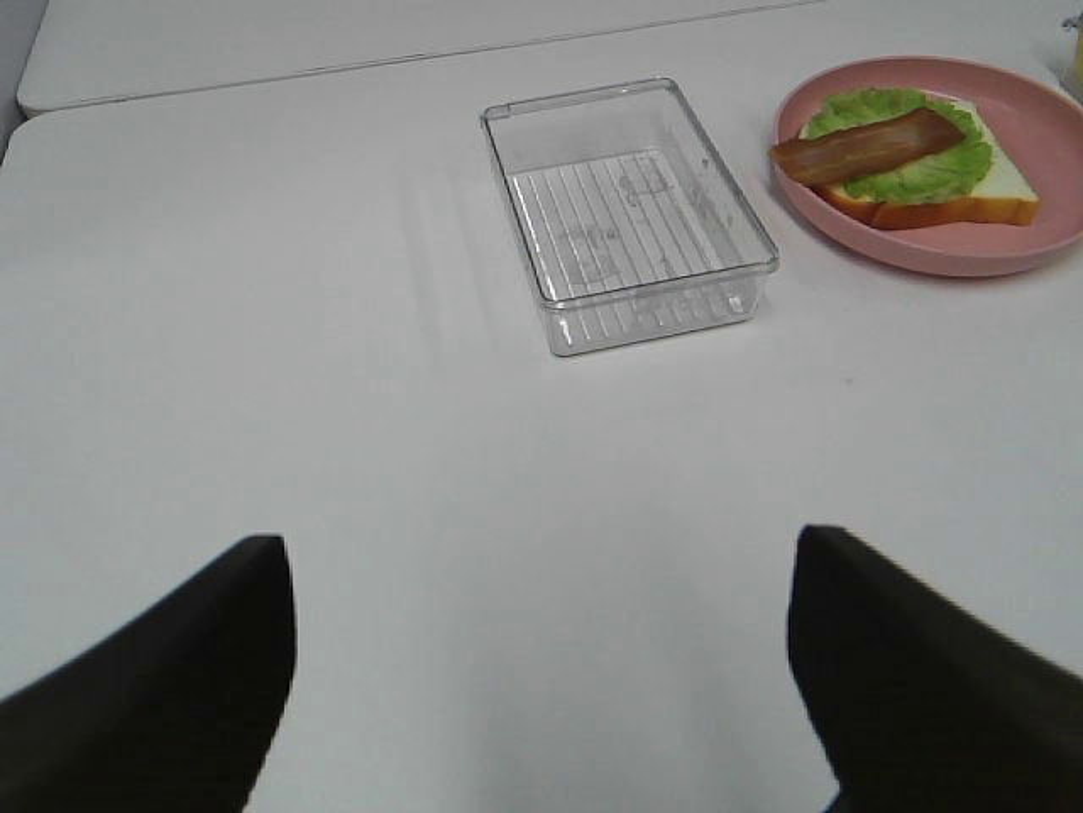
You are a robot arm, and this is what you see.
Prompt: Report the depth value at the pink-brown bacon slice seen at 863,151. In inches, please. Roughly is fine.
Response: Around 21 inches.

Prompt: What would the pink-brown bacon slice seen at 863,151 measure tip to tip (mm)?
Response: It's about 119 millimetres long.

